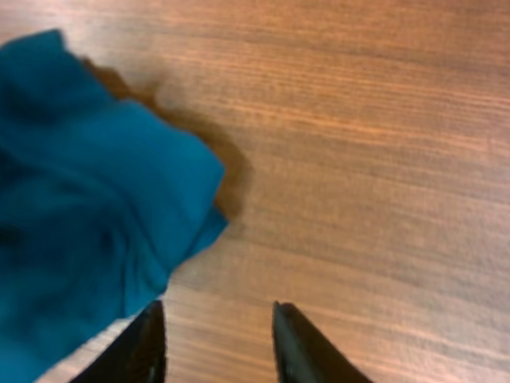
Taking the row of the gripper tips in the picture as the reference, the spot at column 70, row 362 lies below it.
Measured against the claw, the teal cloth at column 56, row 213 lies left.
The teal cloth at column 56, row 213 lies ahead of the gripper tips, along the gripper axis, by 141 millimetres.
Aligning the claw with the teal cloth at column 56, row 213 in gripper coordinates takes 121 millimetres to the left and 44 millimetres down.
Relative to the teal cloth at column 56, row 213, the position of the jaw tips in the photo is lower.
